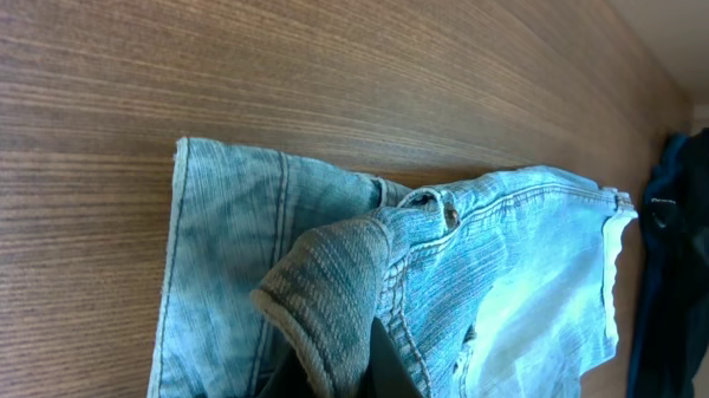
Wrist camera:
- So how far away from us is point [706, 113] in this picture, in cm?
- 79.0 centimeters.
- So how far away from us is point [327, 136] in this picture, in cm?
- 19.3 centimeters.
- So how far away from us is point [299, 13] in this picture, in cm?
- 17.9 centimeters.
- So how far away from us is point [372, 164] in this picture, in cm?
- 21.5 centimeters.
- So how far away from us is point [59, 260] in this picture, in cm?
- 12.4 centimeters.
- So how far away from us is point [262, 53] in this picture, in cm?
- 16.8 centimeters.
